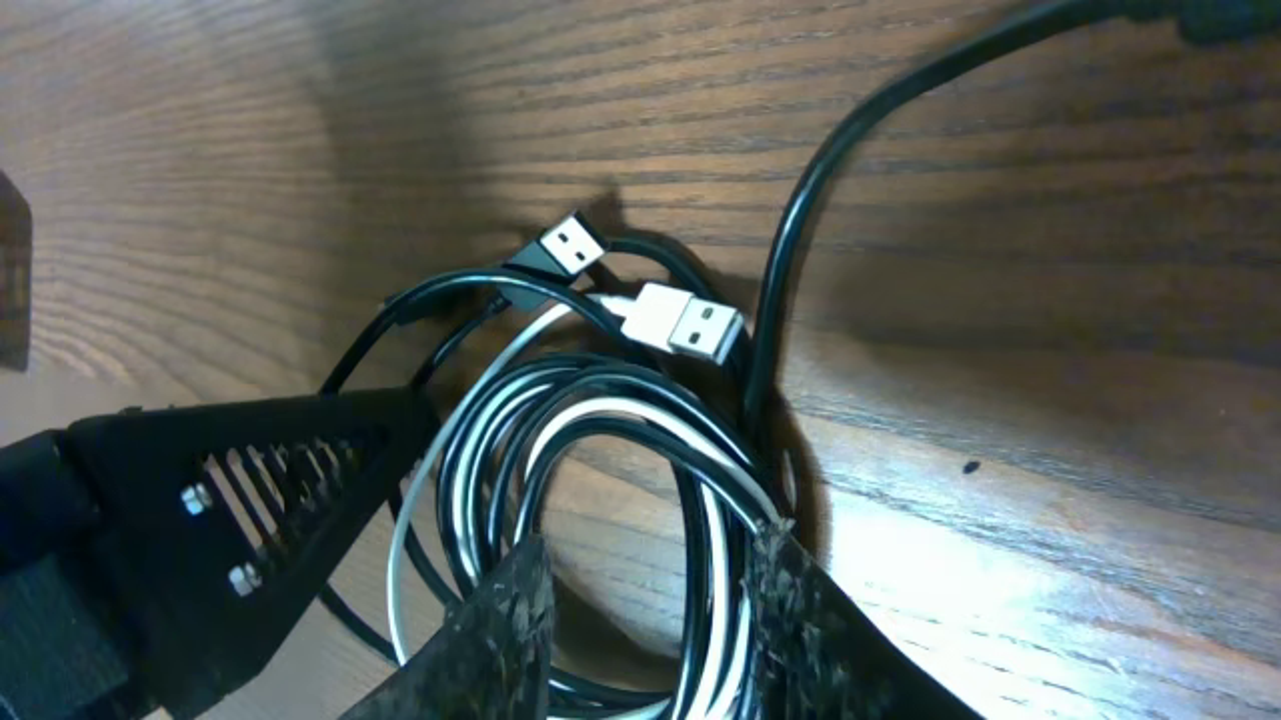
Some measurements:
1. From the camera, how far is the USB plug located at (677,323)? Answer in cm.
Looks like 14.5cm.
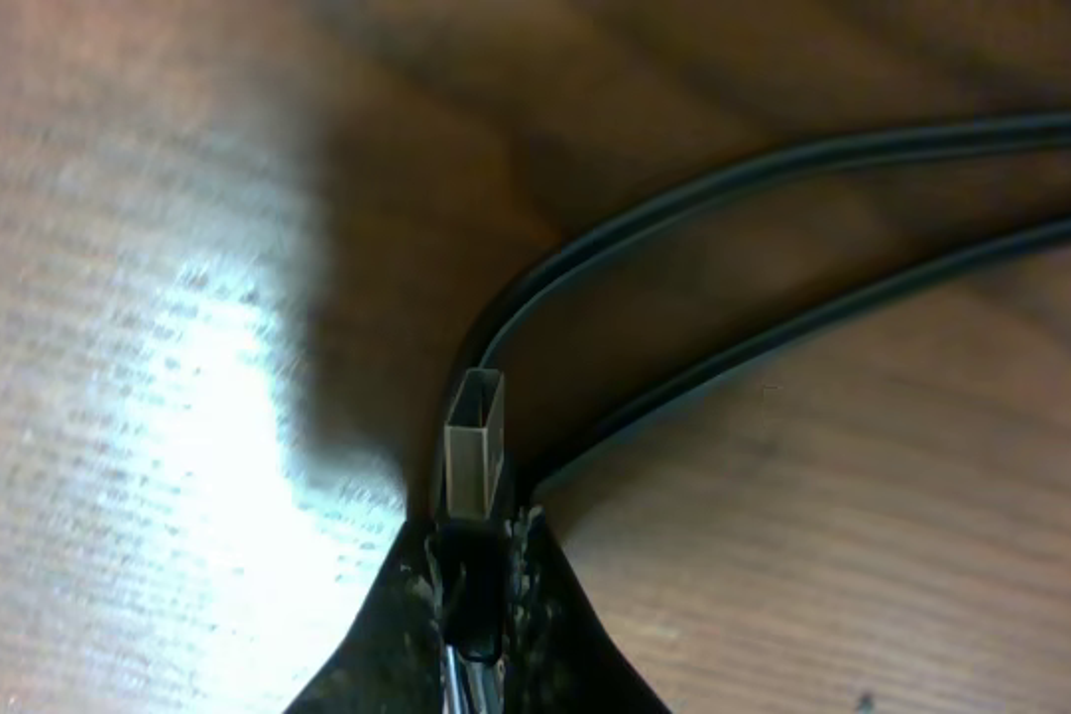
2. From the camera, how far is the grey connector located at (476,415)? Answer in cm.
Looks like 7.9cm.
